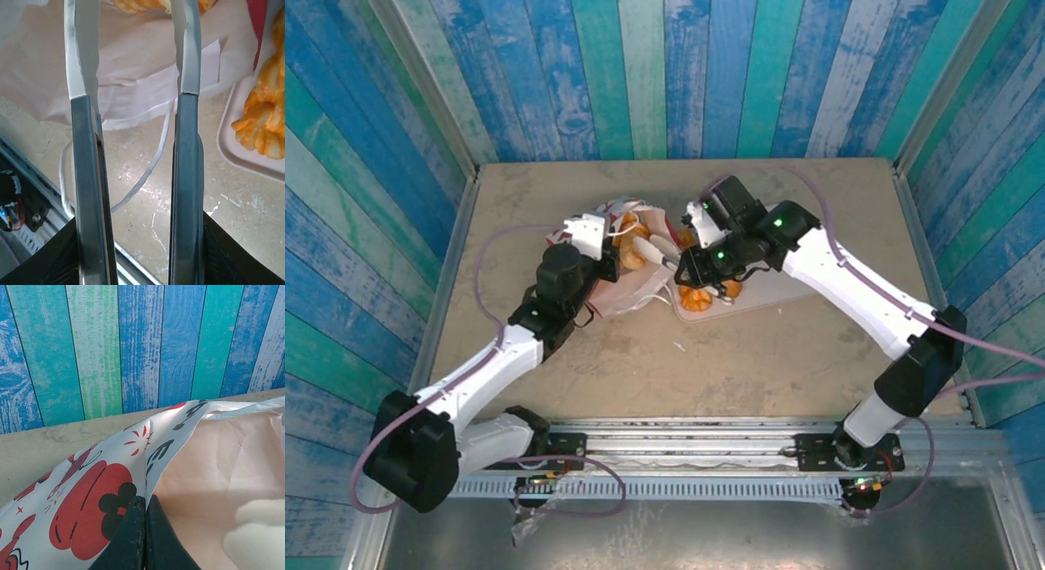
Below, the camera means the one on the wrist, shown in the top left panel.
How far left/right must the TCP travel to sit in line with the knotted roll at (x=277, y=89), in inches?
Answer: Right: 5.5 in.
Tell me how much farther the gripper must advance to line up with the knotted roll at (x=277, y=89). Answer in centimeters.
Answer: 16.8 cm.
